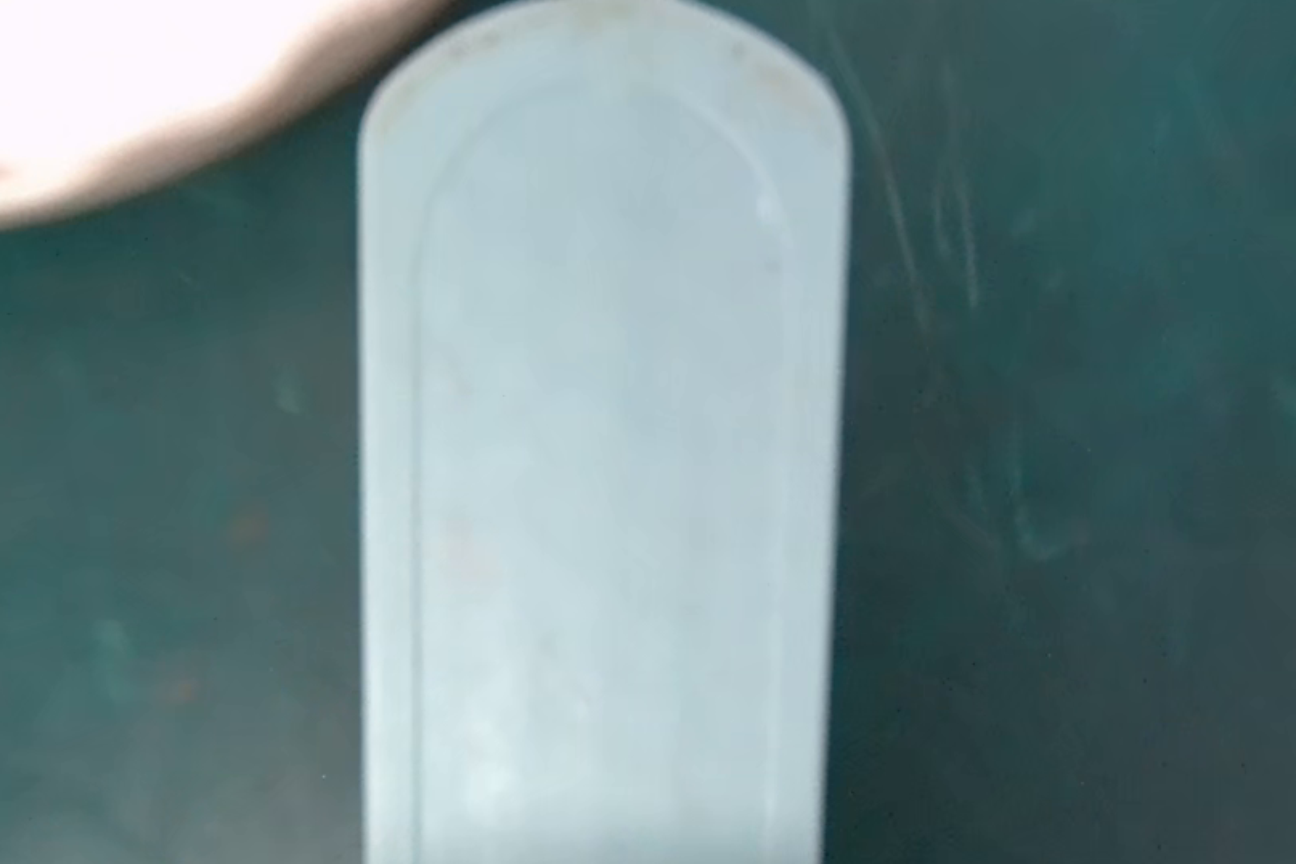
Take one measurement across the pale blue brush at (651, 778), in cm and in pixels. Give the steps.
Physical size ≈ 3.4 cm
Endpoints: (362, 778), (823, 778)
Size in pixels = 823 − 362 = 461 px
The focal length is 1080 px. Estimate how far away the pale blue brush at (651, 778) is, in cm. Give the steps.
Distance = focal length × physical size ÷ size in pixels = 1080 × 3.4 ÷ 461 = 8.0 cm
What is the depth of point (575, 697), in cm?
8.0
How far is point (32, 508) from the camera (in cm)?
14.3
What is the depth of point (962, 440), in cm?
12.8
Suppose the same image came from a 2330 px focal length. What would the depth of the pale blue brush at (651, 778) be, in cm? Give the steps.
Distance = focal length × physical size ÷ size in pixels = 2330 × 3.4 ÷ 461 = 17.2 cm
